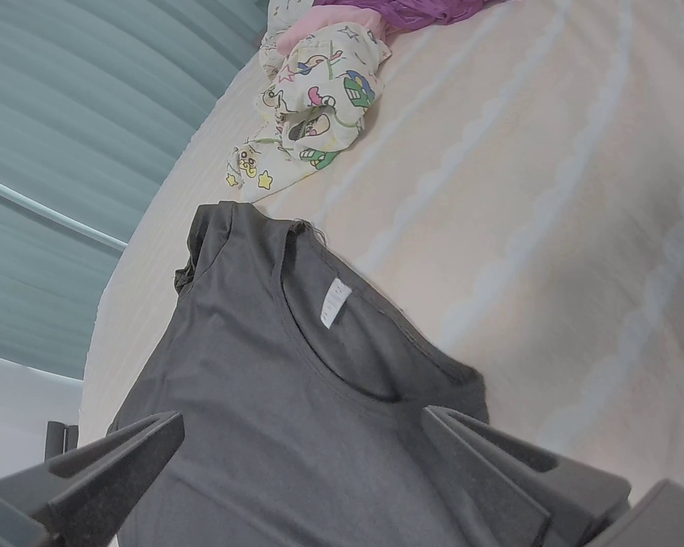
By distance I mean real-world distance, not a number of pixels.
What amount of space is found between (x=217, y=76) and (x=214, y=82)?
0.125 ft

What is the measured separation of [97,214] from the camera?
43.35 inches

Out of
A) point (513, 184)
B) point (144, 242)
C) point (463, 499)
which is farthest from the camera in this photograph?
point (144, 242)

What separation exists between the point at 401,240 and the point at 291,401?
0.139m

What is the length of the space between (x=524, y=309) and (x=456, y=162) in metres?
0.114

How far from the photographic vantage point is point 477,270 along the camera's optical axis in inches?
5.77

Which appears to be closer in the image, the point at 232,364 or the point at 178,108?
the point at 232,364

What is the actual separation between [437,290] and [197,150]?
91.0 cm

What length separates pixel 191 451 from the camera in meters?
0.204

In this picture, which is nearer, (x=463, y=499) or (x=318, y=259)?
(x=463, y=499)

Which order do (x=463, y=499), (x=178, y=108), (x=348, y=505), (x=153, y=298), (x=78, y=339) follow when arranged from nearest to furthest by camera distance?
(x=463, y=499), (x=348, y=505), (x=153, y=298), (x=178, y=108), (x=78, y=339)

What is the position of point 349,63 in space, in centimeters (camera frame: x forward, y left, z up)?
(22.8, -1.5, 21.3)

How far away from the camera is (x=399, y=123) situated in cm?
23.0

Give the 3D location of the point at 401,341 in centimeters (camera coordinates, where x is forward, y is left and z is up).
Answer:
(15.3, -3.6, -4.0)

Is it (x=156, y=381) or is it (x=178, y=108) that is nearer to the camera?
(x=156, y=381)

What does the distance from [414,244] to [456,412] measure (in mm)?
115

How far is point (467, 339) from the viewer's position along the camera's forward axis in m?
0.136

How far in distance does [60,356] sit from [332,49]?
8.879ft

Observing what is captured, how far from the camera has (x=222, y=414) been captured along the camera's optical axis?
19.9 centimetres

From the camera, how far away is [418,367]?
140mm

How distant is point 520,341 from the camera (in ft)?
0.392

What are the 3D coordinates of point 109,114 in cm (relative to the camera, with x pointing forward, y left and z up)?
(88.9, 114.9, 85.0)

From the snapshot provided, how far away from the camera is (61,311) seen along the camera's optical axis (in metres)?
1.196
